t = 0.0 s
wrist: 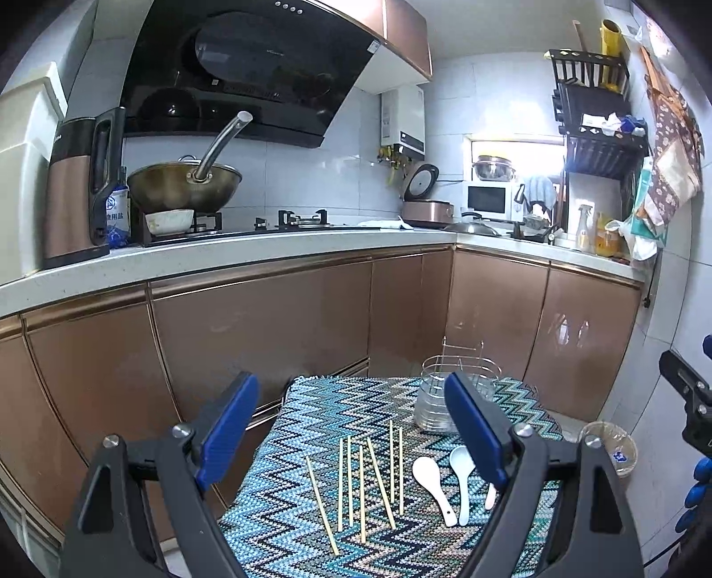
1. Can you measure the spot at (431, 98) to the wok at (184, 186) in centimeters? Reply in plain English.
Approximately 187.7 centimetres.
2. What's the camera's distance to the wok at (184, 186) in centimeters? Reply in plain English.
Its depth is about 48.2 centimetres.
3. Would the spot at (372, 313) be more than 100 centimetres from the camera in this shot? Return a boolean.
false
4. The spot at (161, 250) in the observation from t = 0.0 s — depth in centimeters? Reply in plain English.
Maybe 35.1 centimetres.
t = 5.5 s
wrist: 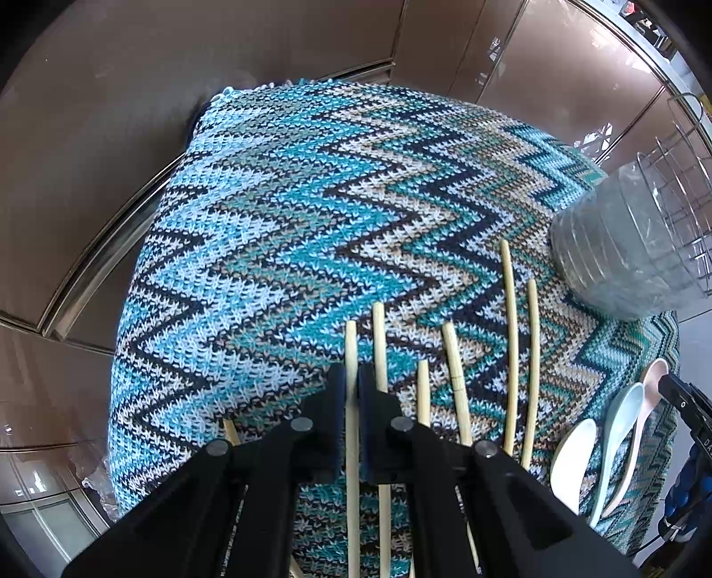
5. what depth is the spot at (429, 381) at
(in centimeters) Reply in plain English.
Roughly 12.2 centimetres.
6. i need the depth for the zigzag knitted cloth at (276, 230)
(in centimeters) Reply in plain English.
The depth is 13.9 centimetres.
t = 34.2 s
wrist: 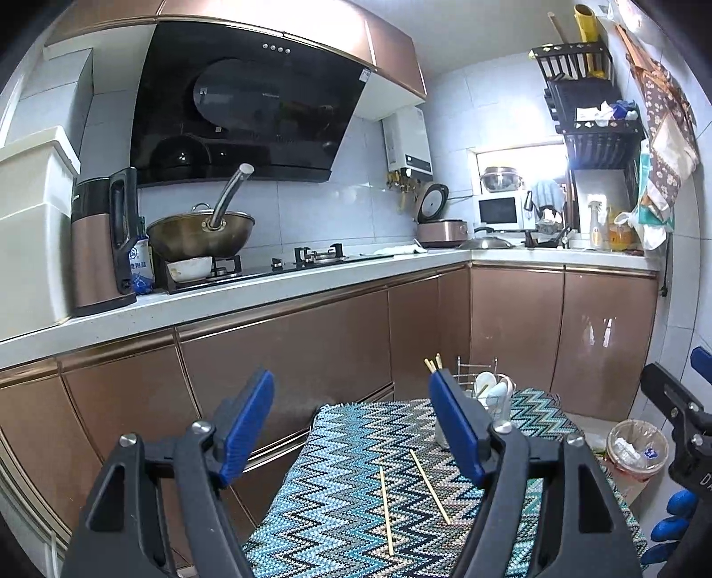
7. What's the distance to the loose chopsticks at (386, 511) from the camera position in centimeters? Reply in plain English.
Its depth is about 32.7 centimetres.
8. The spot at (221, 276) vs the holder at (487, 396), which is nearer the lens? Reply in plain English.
The holder at (487, 396) is closer to the camera.
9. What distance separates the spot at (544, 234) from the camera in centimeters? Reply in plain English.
Close to 126.1 centimetres.
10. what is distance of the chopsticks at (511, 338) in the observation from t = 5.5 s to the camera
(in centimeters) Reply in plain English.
Roughly 13.0 centimetres from the viewpoint.
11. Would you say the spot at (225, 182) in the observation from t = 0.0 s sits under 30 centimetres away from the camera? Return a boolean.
false
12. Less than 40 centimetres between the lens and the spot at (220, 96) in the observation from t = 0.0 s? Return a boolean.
false
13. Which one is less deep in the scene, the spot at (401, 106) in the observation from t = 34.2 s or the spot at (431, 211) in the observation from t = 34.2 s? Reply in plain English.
the spot at (401, 106) in the observation from t = 34.2 s
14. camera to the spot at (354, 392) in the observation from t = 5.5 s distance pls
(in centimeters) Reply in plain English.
The depth is 12.0 centimetres.
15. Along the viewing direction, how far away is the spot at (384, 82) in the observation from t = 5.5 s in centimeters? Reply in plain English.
The camera is 32.5 centimetres from the spot at (384, 82) in the observation from t = 5.5 s.
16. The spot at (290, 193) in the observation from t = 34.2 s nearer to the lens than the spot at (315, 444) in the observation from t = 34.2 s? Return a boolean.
false
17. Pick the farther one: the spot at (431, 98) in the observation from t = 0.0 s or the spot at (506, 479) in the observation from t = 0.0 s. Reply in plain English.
The spot at (431, 98) in the observation from t = 0.0 s is the farther one.
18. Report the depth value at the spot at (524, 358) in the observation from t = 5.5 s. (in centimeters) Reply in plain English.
It's about 13.0 centimetres away.
